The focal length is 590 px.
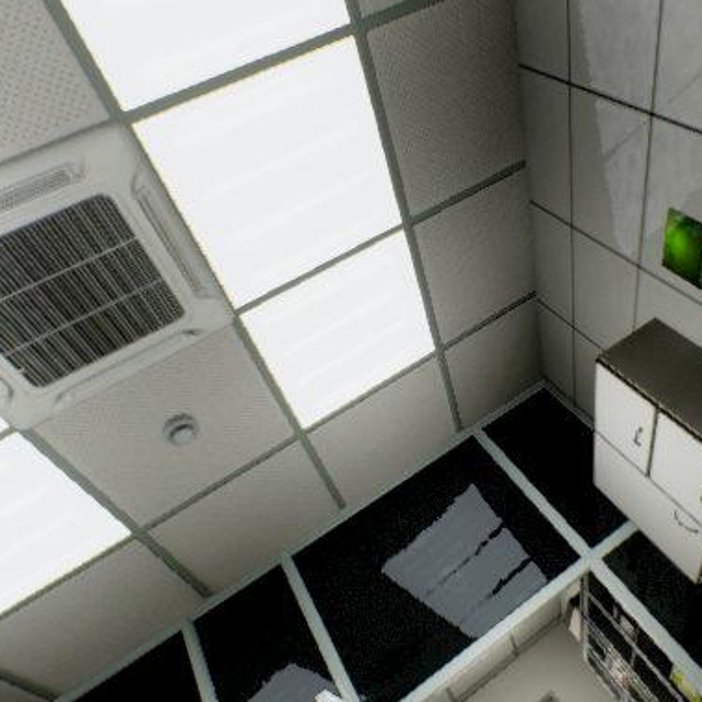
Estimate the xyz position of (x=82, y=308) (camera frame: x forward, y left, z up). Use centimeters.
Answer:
(255, 106, 18)

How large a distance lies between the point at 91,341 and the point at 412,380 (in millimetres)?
1904

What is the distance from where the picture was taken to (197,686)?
384cm

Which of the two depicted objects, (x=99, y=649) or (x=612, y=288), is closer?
(x=612, y=288)

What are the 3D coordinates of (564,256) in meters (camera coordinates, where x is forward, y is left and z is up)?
(3.36, -1.27, 0.57)

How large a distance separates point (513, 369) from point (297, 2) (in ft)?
9.46

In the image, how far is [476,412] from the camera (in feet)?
14.4

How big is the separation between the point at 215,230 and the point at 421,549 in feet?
8.13

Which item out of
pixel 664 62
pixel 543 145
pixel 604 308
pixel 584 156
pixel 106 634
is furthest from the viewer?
pixel 106 634

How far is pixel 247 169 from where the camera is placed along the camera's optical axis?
101 inches

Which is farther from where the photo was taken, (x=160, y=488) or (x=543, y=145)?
(x=160, y=488)

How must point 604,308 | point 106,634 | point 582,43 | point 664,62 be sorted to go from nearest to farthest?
point 664,62
point 582,43
point 604,308
point 106,634

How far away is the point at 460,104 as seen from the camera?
9.23 ft

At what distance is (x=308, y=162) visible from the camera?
2661 mm

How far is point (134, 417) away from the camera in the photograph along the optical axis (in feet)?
10.0

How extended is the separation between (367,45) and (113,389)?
6.29 ft

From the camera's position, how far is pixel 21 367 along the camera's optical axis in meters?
2.59

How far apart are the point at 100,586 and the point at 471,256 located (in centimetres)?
281

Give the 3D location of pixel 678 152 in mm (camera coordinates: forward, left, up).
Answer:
(2195, -1324, 802)

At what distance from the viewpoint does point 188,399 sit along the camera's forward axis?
313 cm

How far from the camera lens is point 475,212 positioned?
3252 mm

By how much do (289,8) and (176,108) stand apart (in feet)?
1.90
